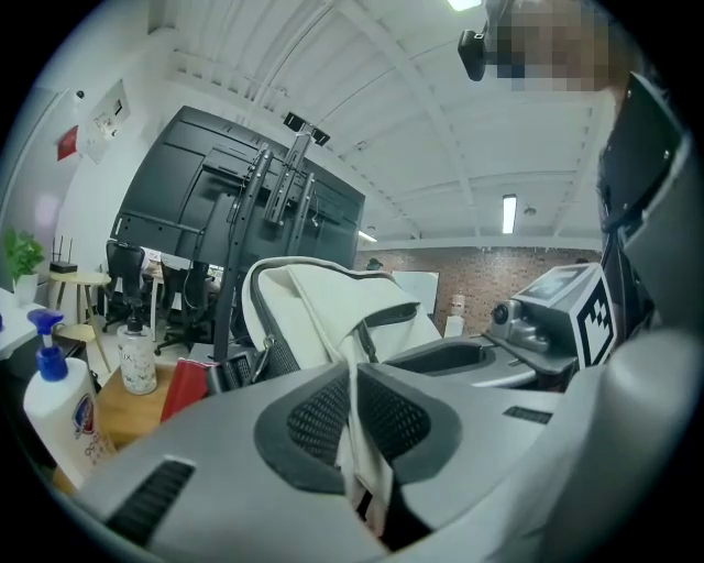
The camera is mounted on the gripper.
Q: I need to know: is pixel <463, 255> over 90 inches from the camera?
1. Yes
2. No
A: 1.
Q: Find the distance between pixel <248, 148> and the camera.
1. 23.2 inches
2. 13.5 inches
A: 1.
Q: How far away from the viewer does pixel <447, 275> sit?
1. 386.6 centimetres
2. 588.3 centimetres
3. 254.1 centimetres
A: 1.
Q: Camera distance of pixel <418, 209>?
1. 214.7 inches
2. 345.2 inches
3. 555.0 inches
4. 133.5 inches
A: 4.
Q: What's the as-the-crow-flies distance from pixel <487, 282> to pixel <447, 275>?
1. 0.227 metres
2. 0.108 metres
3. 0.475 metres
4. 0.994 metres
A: 4.
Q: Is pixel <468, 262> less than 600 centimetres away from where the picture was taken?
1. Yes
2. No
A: 1.
